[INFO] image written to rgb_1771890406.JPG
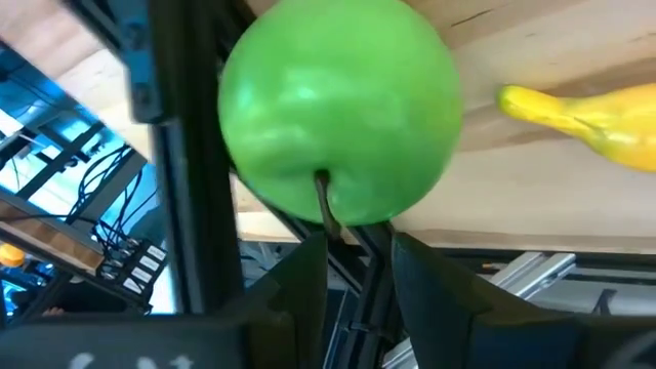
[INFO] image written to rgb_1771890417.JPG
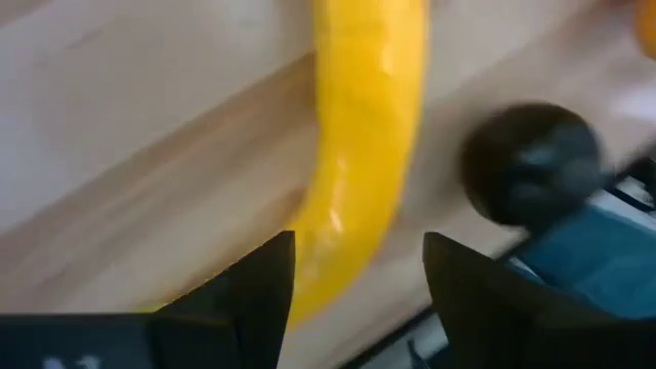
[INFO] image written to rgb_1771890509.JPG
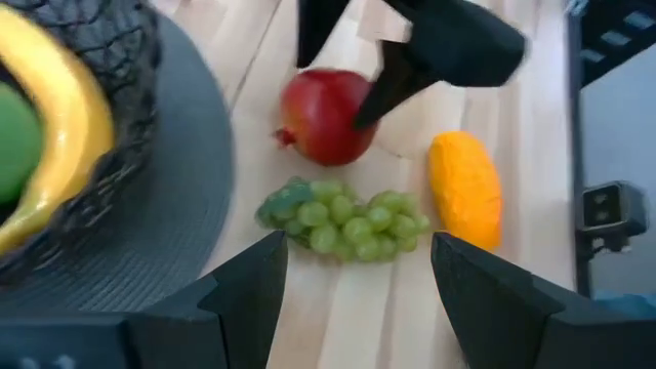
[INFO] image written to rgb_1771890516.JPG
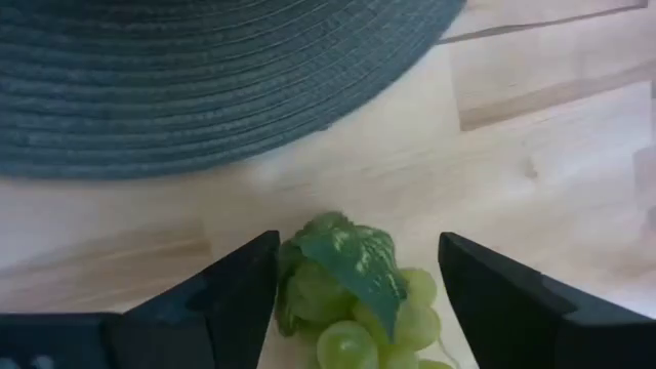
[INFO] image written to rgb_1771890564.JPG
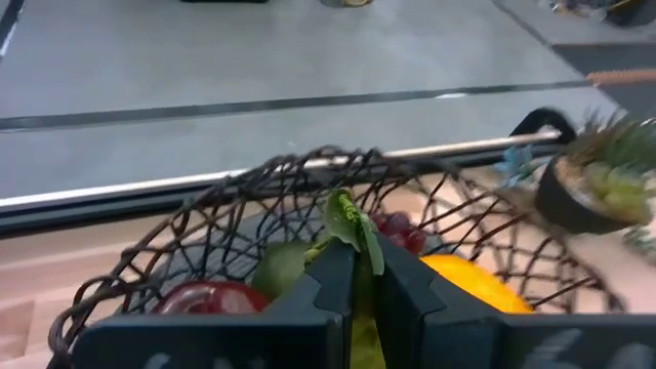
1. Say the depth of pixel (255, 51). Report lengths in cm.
197.5
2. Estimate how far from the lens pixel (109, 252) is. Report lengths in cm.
28.0
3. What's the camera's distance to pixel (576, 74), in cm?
252.3
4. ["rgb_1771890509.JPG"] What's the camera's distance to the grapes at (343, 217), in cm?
23.7
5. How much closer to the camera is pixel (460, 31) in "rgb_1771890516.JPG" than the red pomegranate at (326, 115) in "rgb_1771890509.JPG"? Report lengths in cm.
8.0
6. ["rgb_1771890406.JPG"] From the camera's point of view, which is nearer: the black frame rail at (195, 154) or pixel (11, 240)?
black frame rail at (195, 154)
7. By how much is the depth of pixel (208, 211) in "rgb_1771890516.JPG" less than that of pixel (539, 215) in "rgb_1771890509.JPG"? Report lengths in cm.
20.9
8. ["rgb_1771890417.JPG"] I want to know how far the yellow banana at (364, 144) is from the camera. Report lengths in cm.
10.2
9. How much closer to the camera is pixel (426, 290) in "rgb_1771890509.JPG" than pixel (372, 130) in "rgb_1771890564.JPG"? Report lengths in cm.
142.8
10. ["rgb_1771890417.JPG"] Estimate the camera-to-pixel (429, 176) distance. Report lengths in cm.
17.7
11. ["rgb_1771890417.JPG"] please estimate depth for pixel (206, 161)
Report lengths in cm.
12.4
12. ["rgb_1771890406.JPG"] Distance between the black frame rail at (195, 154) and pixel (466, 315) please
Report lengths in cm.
9.8
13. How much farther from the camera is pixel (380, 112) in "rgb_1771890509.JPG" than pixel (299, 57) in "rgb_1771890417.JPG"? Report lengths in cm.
10.4
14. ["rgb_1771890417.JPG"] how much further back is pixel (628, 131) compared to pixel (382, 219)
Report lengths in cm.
12.2
